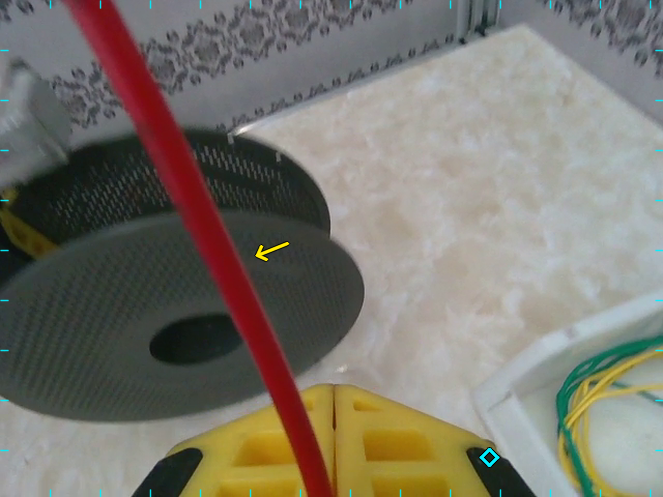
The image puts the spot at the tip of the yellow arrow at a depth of 7.4 inches.
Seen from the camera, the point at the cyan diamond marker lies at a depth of 2.4 inches.
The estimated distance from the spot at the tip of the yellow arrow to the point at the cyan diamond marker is 5.6 inches.
